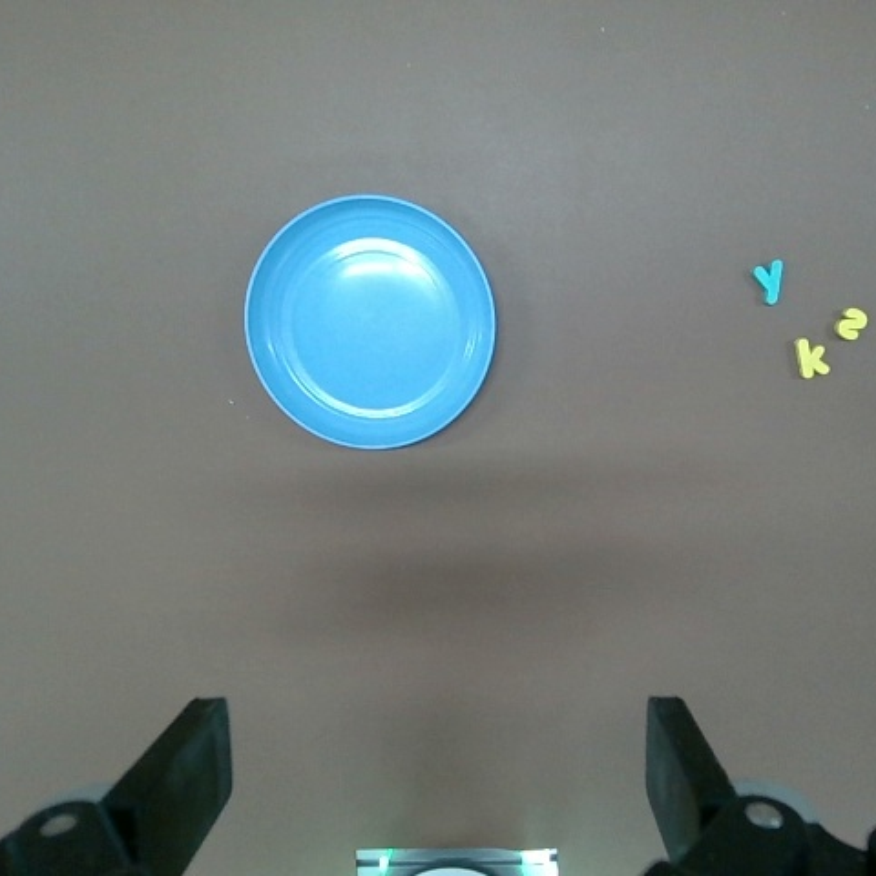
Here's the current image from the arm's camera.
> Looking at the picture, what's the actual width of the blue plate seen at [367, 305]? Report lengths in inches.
7.7 in
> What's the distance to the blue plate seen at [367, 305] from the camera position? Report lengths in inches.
22.4 in
